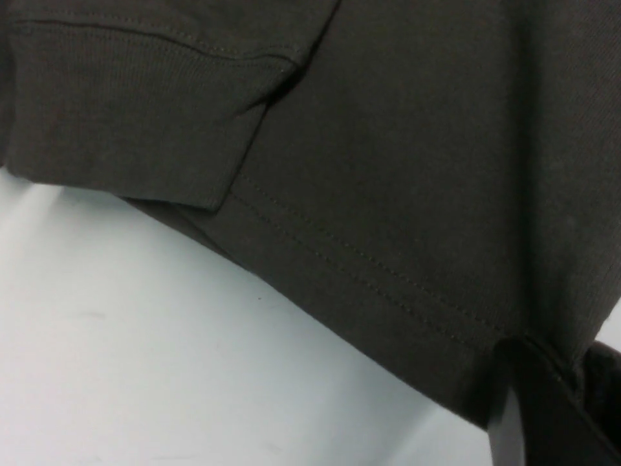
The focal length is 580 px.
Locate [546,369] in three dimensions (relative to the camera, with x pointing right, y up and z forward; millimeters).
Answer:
(41, -24, 101)

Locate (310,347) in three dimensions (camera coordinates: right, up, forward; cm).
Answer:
(0.0, -4.7, 24.0)

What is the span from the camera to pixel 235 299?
0.785ft

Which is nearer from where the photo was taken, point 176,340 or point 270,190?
point 270,190

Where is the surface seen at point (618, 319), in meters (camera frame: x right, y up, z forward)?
(0.124, -0.035, 0.233)

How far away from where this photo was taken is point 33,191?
23.7 centimetres

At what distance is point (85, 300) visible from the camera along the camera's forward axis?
242mm

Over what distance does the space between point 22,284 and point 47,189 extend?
41 millimetres

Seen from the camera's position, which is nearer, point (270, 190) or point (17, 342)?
point (270, 190)

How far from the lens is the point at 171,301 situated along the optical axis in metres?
0.241

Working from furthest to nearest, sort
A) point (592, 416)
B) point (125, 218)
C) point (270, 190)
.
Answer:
point (125, 218)
point (270, 190)
point (592, 416)

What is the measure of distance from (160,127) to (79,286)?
0.108 metres

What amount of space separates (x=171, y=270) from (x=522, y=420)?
0.173 meters

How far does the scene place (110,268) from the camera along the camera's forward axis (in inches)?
9.44

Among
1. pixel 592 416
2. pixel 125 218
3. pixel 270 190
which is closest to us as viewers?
pixel 592 416

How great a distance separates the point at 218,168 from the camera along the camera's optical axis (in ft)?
0.540

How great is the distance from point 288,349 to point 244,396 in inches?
1.08

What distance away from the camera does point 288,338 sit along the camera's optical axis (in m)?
0.240

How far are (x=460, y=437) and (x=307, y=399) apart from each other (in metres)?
0.066

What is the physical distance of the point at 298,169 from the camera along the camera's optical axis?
0.162 m

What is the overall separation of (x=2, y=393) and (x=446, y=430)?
7.37 inches

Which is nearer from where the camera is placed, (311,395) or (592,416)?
(592,416)

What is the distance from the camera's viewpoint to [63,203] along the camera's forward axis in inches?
9.32
